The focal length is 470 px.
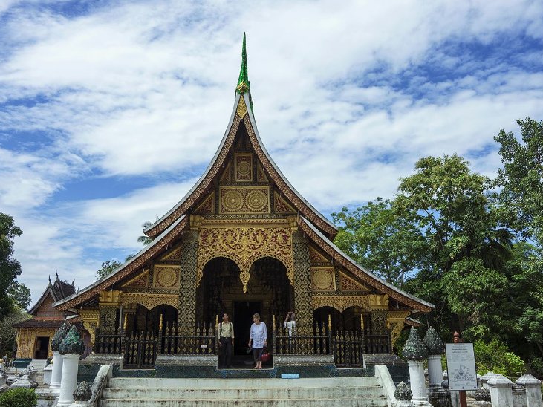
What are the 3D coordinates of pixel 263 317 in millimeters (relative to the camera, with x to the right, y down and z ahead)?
(-249, 3397, 13930)

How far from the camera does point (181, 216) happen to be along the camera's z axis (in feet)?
36.7

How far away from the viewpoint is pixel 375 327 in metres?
10.9

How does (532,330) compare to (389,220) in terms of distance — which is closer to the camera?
(532,330)

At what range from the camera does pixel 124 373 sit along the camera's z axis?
31.7 ft

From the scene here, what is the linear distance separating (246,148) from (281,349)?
5106 millimetres

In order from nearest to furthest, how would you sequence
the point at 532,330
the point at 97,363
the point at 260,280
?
the point at 97,363, the point at 260,280, the point at 532,330

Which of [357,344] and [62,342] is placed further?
[357,344]

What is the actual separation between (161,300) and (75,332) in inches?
126

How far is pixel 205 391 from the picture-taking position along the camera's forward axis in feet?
28.6

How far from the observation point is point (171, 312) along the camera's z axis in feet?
44.9

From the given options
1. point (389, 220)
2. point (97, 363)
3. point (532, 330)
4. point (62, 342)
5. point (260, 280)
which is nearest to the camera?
point (62, 342)

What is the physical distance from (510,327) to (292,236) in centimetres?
1384

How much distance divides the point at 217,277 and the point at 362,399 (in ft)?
21.4

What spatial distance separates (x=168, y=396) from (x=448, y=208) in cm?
1749

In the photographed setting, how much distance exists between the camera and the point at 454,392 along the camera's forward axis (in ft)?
30.4

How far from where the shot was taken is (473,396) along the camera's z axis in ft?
34.9

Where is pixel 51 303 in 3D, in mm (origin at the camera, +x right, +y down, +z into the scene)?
(-14819, 6734, 30968)

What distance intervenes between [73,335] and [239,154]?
6049 mm

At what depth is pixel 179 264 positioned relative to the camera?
1142 cm

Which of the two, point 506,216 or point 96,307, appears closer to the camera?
point 96,307

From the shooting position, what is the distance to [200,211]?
38.2 ft

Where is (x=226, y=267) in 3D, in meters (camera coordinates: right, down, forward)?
(-1.35, 1.94, 14.05)
